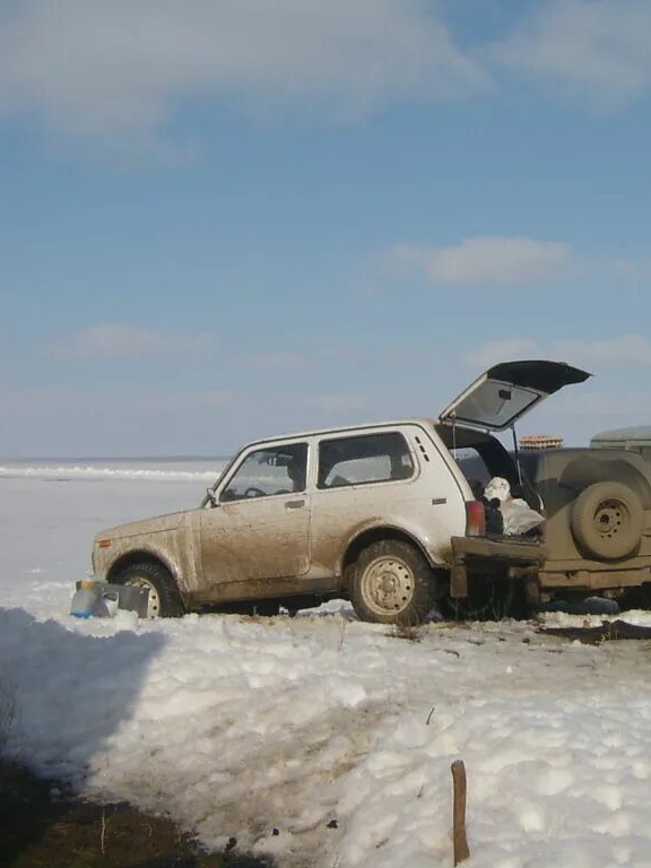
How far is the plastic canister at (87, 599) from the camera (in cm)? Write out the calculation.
Edge pixels: (85, 580), (85, 618)
Physical size ≈ 35.6 cm
Size in pixels = 618 - 580 = 38 px
Focal length ≈ 1190 px
Distance from the camera = focal length × physical size / size in pixels = 1190 × 35.6 / 38 = 1114.8 cm
